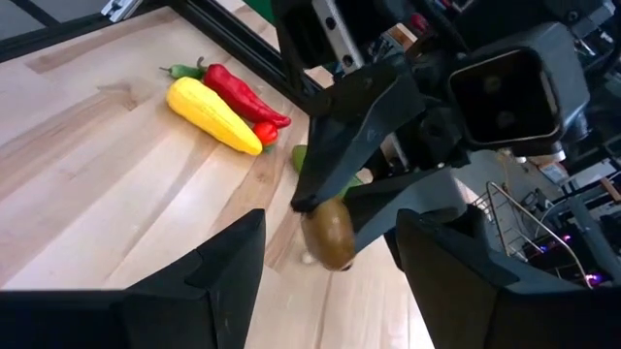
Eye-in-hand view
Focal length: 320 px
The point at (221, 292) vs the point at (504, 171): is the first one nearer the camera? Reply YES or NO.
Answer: YES.
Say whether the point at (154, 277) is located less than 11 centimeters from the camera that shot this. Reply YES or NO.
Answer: YES.
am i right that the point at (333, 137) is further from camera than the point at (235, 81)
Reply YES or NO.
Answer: NO.
